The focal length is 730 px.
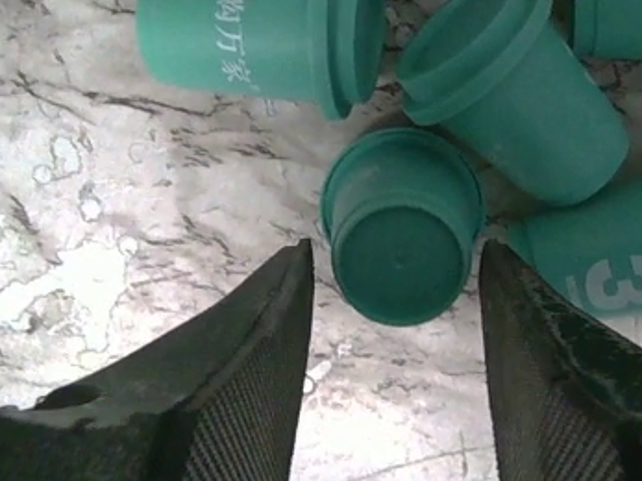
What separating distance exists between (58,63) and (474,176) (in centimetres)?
9.5

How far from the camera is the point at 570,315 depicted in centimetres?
10.0

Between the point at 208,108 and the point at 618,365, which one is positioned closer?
the point at 618,365

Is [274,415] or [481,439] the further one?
[481,439]

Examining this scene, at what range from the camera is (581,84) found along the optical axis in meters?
0.14

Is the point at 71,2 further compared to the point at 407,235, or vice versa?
the point at 71,2

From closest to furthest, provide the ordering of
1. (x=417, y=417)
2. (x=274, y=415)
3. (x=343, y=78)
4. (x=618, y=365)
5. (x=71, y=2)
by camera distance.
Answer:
1. (x=618, y=365)
2. (x=274, y=415)
3. (x=343, y=78)
4. (x=71, y=2)
5. (x=417, y=417)

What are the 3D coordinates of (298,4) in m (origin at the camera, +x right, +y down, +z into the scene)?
(-0.004, -0.042, 0.127)

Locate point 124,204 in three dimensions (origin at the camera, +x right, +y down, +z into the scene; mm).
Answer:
(-45, -9, 174)

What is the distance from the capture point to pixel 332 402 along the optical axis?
0.19 meters

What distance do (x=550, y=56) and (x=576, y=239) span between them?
0.04 meters

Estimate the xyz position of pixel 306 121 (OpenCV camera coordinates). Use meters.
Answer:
(-0.003, -0.027, 0.165)

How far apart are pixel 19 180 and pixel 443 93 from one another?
101 millimetres

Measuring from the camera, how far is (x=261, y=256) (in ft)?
0.58

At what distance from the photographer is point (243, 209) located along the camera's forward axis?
17.2 cm

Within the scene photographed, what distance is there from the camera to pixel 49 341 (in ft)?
0.61

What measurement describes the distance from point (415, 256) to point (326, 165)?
46 millimetres

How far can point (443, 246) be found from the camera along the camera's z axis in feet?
0.42

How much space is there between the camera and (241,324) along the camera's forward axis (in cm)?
10.2

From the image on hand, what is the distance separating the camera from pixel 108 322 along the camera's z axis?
18.3 cm

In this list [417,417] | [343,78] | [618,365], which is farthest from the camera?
[417,417]

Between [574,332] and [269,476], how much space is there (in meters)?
0.05

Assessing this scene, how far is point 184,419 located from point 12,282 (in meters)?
0.13
